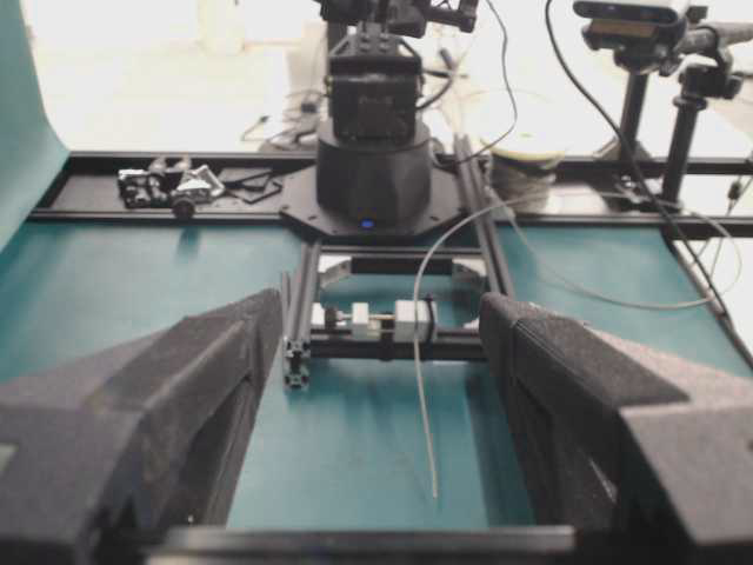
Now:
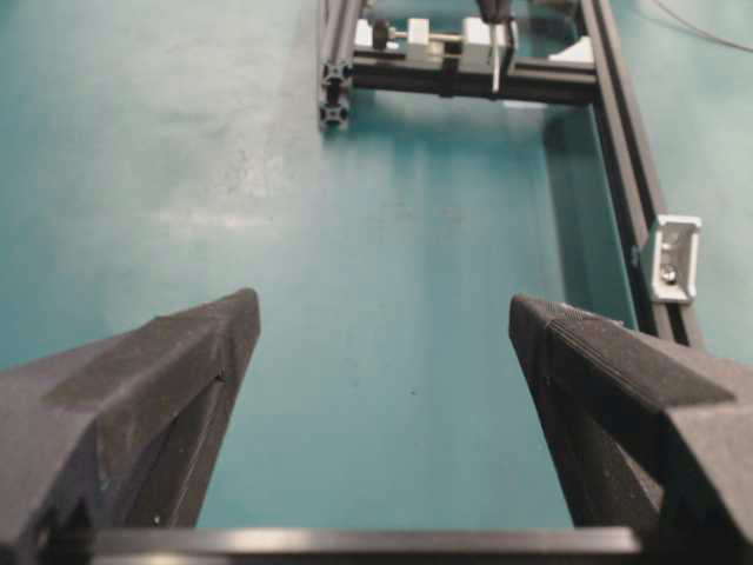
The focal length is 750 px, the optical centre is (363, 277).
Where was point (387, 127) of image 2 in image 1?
[340, 387]
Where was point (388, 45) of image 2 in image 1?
[337, 324]
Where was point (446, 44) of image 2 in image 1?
[383, 321]
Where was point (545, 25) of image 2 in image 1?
[462, 297]
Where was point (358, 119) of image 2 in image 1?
[316, 382]
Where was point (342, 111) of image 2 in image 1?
[303, 377]
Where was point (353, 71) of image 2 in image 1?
[310, 345]
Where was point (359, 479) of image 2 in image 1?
out of view
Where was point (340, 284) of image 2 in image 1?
[306, 523]
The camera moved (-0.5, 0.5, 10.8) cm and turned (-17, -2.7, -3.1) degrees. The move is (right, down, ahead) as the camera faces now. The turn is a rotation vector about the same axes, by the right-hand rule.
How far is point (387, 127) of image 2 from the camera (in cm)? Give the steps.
In image 1: (340, 387)
Lens distortion: small
Without the rotation = (340, 387) rotated by (17, 2.7, 3.1) degrees = (376, 162)
Shift in y = 162 − 127 = 35 px
Pixels from centre = 162 − 277 = -115 px
Depth = (focal length × move down − pixels from centre × move ahead) / shift = (750 × 0.5 − (-115) × 10.8) / 35 = (375 − (-1242)) / 35 = 1617 / 35 = 46.2 cm
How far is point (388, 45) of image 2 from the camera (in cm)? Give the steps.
In image 1: (337, 324)
Lens distortion: small
Without the rotation = (337, 324) rotated by (17, 2.7, 3.1) degrees = (376, 98)
Shift in y = 98 − 45 = 53 px
Pixels from centre = 98 − 277 = -179 px
Depth = (focal length × move down − pixels from centre × move ahead) / shift = (750 × 0.5 − (-179) × 10.8) / 53 = (375 − (-1933.2)) / 53 = 2308.2 / 53 = 43.6 cm
